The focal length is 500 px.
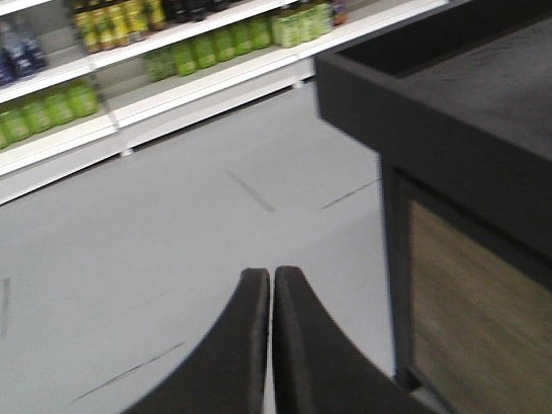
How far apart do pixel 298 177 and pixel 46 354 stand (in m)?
0.98

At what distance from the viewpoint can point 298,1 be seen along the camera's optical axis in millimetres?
2445

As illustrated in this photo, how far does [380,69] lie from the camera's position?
716 mm

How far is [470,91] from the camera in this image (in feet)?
2.16

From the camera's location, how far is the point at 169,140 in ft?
7.53

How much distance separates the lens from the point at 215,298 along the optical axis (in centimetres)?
143.0

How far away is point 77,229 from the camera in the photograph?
1852 mm

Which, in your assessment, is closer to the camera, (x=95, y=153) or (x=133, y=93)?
(x=95, y=153)

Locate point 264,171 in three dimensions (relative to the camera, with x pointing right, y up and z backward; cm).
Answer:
(-4.6, 13.6, -191.5)

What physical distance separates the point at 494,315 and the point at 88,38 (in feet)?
6.55

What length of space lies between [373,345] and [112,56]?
5.305ft

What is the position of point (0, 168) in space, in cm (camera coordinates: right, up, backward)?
(-113.2, 15.9, -204.6)

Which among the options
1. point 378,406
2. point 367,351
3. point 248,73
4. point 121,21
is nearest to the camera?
point 378,406

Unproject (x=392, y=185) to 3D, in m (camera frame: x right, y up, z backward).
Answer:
(0.181, 0.033, -0.779)

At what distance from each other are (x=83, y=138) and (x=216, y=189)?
27.53 inches

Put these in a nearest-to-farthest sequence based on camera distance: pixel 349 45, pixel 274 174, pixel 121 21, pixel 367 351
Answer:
pixel 349 45, pixel 367 351, pixel 274 174, pixel 121 21

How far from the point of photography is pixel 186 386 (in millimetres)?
71

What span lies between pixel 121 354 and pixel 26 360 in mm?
280

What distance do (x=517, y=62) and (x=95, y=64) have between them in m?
1.81

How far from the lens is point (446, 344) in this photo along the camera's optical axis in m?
0.85

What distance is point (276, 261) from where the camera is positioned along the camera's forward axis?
4.931 ft

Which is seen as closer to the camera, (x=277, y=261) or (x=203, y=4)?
(x=277, y=261)
